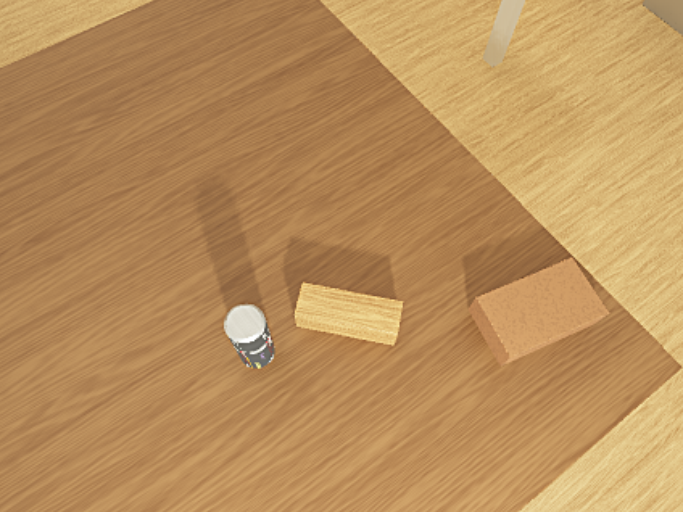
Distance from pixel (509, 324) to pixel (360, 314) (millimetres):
220 mm
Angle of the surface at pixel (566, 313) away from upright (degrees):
90°
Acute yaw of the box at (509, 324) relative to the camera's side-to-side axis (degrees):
24°
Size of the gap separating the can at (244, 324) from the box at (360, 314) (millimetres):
44 mm
